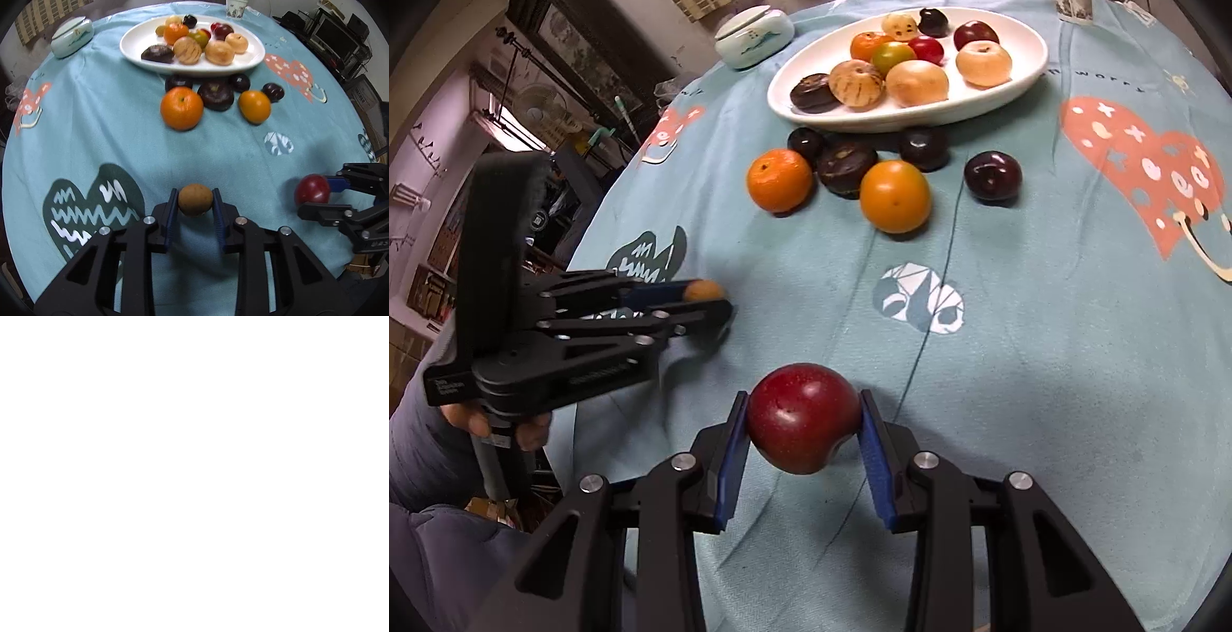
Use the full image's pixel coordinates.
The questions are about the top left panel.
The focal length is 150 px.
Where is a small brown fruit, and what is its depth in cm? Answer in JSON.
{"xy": [195, 199], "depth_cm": 10.6}
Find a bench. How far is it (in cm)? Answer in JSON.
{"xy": [121, 136], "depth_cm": 15.0}
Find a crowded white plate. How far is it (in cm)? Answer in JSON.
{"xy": [135, 41], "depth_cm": 20.4}
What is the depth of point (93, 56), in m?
0.204
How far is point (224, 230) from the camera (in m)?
0.074
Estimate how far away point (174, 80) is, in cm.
15.7
